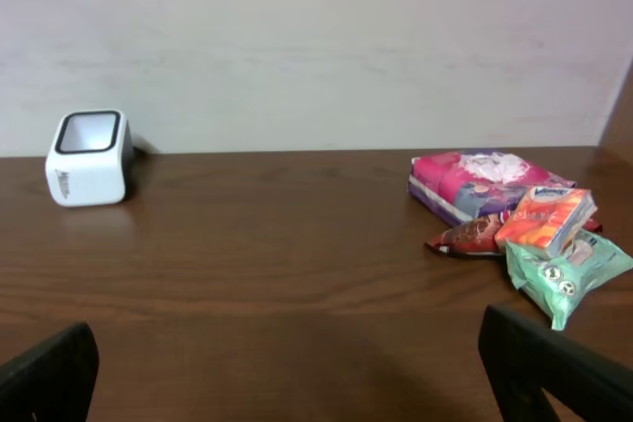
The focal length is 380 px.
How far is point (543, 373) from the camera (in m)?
0.07
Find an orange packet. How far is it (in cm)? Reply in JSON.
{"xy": [553, 211], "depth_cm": 33.9}
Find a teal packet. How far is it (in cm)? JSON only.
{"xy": [556, 280], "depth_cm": 30.7}
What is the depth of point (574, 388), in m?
0.07
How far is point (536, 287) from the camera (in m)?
0.31
